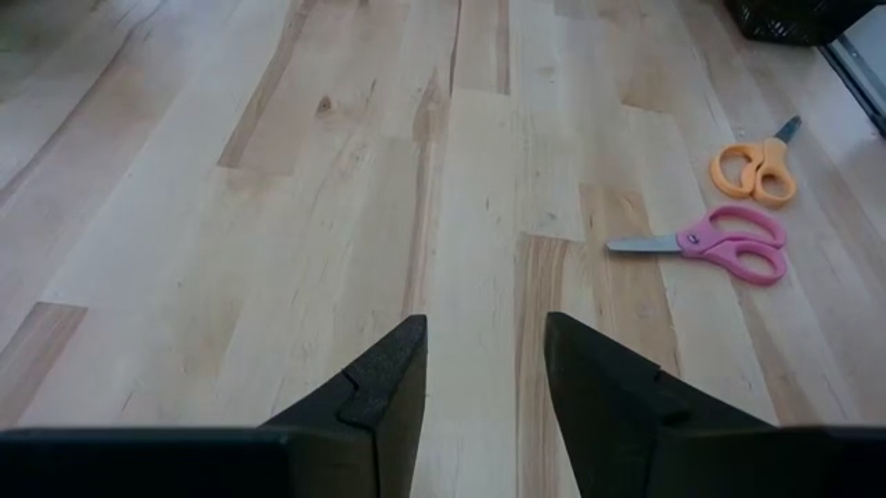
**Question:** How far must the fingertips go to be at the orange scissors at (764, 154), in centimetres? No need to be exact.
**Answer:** 32 cm

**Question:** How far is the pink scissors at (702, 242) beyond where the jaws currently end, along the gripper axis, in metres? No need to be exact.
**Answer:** 0.15 m

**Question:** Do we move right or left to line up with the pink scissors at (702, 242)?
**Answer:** right

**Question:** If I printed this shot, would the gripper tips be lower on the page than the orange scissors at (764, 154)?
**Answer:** yes

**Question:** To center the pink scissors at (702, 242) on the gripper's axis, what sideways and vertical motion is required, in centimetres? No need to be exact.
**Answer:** 14 cm right, 3 cm down

